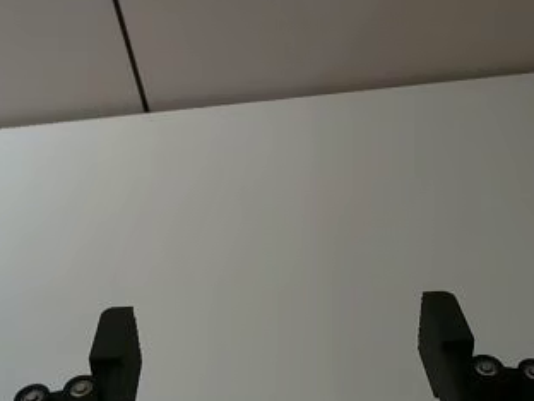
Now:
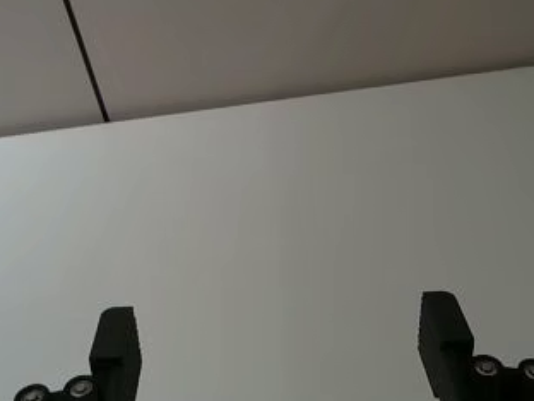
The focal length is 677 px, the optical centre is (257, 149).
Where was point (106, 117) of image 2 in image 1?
[147, 107]
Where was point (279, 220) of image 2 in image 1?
[319, 217]
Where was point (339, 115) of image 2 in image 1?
[381, 113]
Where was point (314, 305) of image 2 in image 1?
[352, 305]
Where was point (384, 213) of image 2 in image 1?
[425, 213]
